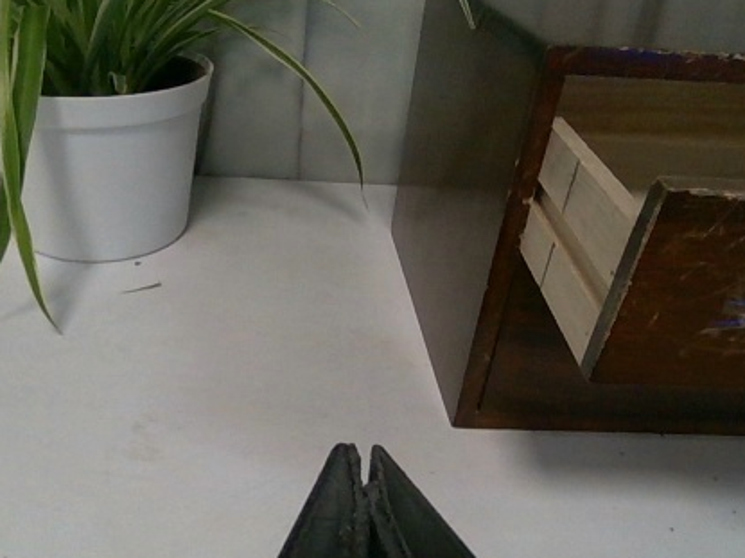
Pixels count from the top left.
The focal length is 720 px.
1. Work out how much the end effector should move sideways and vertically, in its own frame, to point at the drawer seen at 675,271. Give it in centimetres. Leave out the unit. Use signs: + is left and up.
(-11.5, -2.9)
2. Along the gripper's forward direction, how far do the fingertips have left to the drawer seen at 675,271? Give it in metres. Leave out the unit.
0.127
